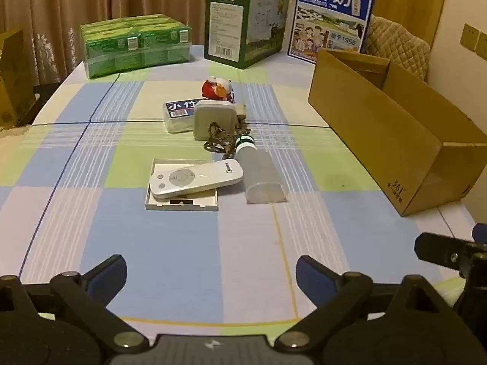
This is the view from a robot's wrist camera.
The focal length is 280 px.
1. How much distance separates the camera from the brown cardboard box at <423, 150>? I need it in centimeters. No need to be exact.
From where the picture was taken, the brown cardboard box at <423, 150> is about 29 centimeters away.
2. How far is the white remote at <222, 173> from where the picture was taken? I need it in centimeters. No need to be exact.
The distance between the lens and the white remote at <222, 173> is 36 centimeters.
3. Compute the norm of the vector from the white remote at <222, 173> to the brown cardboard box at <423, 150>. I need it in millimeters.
Straight-line distance, the white remote at <222, 173> to the brown cardboard box at <423, 150>: 269 millimeters.
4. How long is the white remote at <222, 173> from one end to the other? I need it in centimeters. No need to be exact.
Measured along its longest side, the white remote at <222, 173> is about 12 centimeters.
